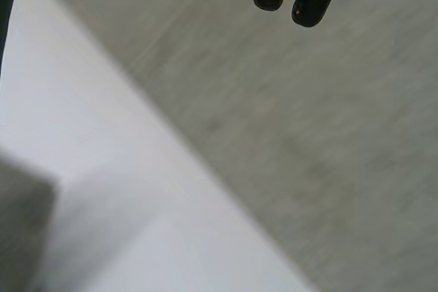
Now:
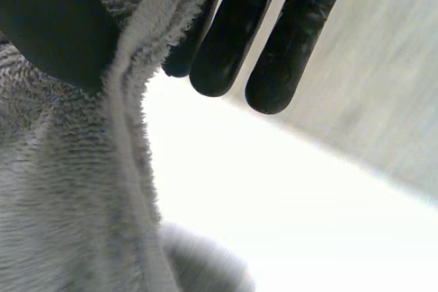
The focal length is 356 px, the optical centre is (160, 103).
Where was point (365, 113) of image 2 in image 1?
[220, 128]
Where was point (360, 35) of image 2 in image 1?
[237, 67]
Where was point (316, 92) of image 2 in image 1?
[192, 98]
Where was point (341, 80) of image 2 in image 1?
[213, 96]
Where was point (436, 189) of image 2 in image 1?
[245, 199]
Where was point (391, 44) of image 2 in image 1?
[255, 83]
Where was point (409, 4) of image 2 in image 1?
[277, 59]
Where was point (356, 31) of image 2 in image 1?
[236, 63]
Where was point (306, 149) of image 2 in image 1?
[165, 140]
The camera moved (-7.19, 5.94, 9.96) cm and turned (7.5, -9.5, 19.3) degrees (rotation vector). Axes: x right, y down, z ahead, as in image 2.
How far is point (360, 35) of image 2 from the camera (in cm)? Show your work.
Same point in image 1: (237, 67)
Lens distortion: small
With the camera's turn undone = (237, 67) rotated by (-7.5, 9.5, -19.3) degrees = (290, 78)
Shift in x = 290 - 360 = -70 px
Pixels from centre = 290 - 160 = 130 px
Depth = (focal length × move right - pixels from centre × move ahead) / shift = (356 × (-7.19) - 130 × 9.96) / (-70) = (-2559.64 - 1294.8) / (-70) = -3854.44 / (-70) = 55.1 cm
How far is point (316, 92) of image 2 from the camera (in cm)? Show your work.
Same point in image 1: (192, 98)
Lens distortion: small
With the camera's turn undone = (192, 98) rotated by (-7.5, 9.5, -19.3) degrees = (257, 124)
Shift in x = 257 - 316 = -59 px
Pixels from centre = 257 - 160 = 97 px
Depth = (focal length × move right - pixels from centre × move ahead) / shift = (356 × (-7.19) - 97 × 9.96) / (-59) = (-2559.64 - 966.12) / (-59) = -3525.76 / (-59) = 59.8 cm
